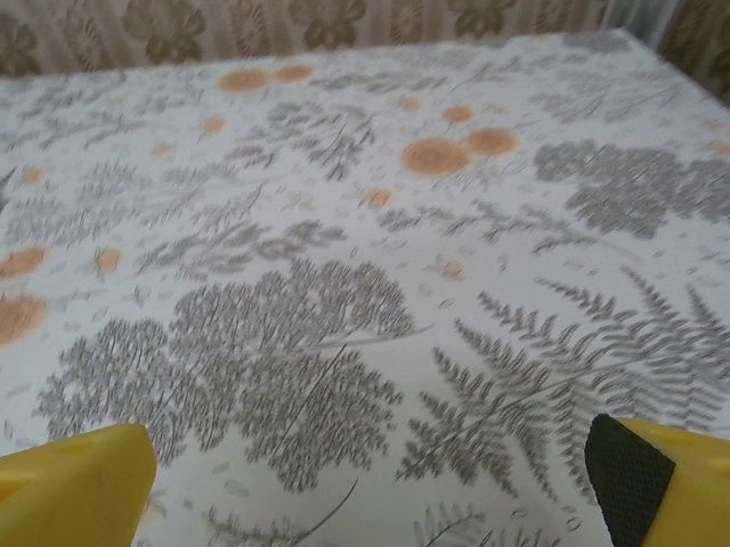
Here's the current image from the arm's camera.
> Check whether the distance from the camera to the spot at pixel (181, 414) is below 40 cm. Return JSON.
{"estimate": true}
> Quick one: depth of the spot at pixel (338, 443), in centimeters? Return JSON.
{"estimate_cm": 16.2}
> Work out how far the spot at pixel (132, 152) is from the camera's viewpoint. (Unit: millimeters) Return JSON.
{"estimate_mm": 292}
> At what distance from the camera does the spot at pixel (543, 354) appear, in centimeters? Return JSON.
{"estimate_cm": 18.4}
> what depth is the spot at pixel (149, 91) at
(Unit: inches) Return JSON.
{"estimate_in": 13.6}
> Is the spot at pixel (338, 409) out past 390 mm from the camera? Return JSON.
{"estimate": false}
